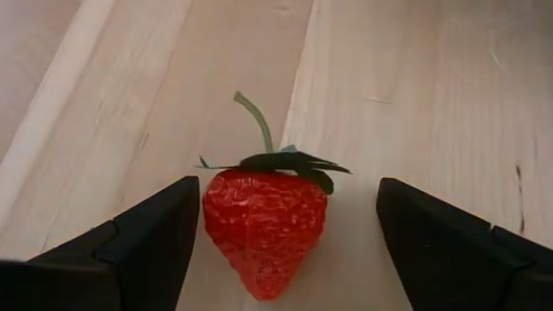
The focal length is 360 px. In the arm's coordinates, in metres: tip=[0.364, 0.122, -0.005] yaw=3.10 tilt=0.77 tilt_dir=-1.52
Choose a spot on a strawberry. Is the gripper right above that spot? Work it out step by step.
Strawberry: at (266, 227)
Going straight down, the gripper lands at: (292, 194)
Offset right in the image ≈ -0.006 m
Offset up in the image ≈ -0.012 m
Image right, in the arm's axes = (cos(yaw), sin(yaw)) = (cos(3.10), sin(3.10)) = (-0.999, 0.042)
Image up, in the arm's axes = (-sin(yaw), cos(yaw)) = (-0.042, -0.999)
Move = offset right × image right + offset up × image up = -0.006 × (-0.999, 0.042) + (-0.012) × (-0.042, -0.999) = (0.006, 0.012) m
New position = tip + move = (0.364, 0.122) + (0.006, 0.012) = (0.370, 0.134) m
Length of the move = √(0.006² + 0.012²) = 0.013 m
Lined up (within 0.02 m)? 0.013 < 0.02, so yes
